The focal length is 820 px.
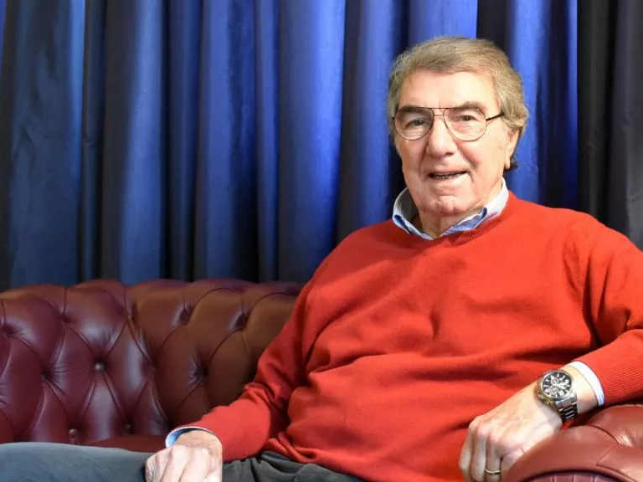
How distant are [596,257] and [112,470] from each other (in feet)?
2.93

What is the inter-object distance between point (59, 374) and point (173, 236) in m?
0.58

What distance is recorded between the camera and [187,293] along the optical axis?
204cm

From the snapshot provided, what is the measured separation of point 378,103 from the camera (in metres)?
2.01

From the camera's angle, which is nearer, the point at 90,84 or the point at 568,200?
the point at 568,200

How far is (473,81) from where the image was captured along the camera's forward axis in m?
1.55

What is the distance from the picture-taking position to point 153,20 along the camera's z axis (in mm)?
2328

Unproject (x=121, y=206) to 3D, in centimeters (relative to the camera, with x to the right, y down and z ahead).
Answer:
(-57, -10, 236)

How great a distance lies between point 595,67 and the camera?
5.81 ft

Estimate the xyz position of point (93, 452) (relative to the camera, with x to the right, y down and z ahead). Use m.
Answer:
(-0.38, 0.36, 1.40)

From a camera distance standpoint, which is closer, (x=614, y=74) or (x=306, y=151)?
(x=614, y=74)

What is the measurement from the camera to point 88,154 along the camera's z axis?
2445 mm

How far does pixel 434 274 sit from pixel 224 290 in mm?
659

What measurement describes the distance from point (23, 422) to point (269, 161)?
881 millimetres

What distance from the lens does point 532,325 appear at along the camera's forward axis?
4.71 feet

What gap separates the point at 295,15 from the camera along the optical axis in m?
2.11

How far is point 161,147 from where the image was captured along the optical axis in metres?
2.39

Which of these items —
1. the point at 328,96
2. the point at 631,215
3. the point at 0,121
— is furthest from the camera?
the point at 0,121

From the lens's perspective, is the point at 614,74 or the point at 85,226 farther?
the point at 85,226

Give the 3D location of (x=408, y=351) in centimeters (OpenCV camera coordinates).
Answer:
(16, 20, 152)

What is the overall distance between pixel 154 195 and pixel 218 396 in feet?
2.38

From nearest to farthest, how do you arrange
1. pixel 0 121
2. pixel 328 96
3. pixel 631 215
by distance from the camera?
pixel 631 215 → pixel 328 96 → pixel 0 121

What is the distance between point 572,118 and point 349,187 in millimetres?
559
